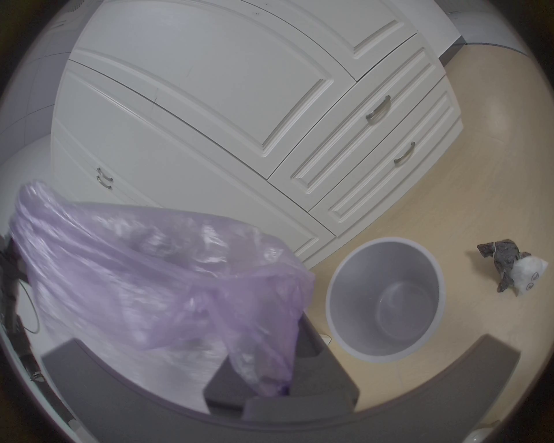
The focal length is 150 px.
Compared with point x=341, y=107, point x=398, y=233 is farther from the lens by 118 millimetres.
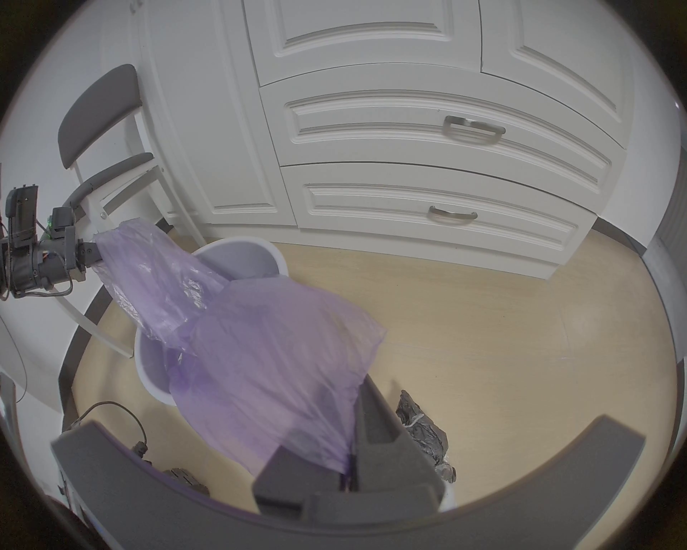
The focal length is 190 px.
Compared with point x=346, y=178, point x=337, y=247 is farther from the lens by 188 millimetres.
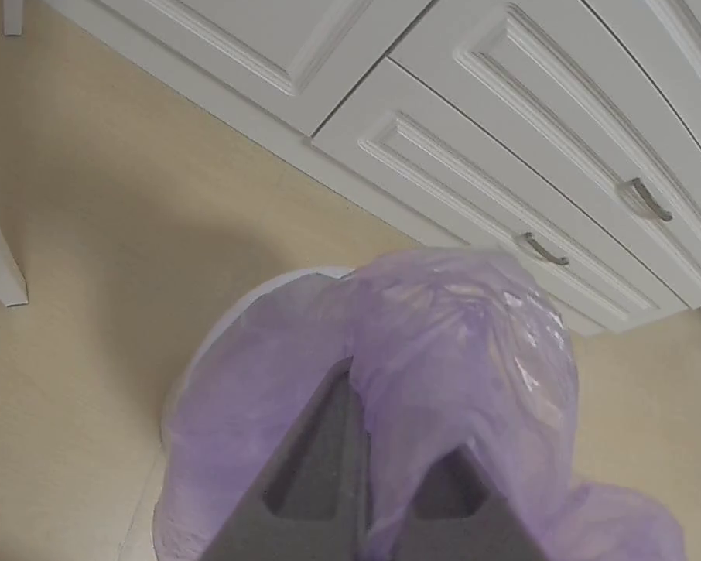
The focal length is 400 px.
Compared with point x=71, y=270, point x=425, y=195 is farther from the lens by 165 millimetres.
